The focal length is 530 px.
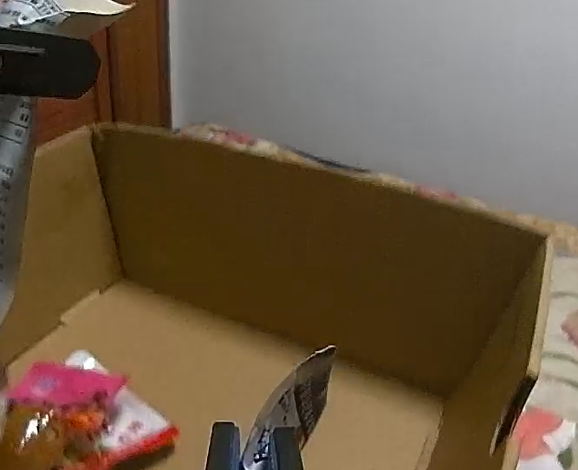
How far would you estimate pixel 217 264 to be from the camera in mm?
351

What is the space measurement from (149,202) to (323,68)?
5.792 feet

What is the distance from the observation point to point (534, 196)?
1.84 meters

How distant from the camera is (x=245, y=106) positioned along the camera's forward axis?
7.267ft

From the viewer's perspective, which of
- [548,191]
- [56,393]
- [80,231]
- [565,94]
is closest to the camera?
[56,393]

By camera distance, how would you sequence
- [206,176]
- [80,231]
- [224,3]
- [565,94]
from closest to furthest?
[206,176], [80,231], [565,94], [224,3]

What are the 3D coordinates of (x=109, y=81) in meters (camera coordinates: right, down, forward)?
(-0.422, -0.376, 1.197)

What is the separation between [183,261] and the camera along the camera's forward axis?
364mm

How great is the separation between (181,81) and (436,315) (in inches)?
86.74

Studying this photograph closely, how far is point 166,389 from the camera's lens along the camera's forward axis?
306mm

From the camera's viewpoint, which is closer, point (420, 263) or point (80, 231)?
point (420, 263)

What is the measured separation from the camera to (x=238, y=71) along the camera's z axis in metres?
2.15

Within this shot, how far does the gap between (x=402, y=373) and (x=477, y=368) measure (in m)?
0.06

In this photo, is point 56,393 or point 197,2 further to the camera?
point 197,2

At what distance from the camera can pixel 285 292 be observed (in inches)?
13.13

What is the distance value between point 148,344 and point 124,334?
0.02 m

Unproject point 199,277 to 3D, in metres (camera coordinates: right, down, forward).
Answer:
(-0.061, 0.029, 0.363)

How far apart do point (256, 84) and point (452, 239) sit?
1.99 m

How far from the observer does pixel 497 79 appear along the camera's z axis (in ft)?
5.65

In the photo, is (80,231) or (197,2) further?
(197,2)

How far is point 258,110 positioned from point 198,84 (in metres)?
0.30

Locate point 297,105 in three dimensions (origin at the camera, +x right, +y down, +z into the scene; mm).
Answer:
(39, -523, 2112)

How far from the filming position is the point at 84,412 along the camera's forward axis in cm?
24.7
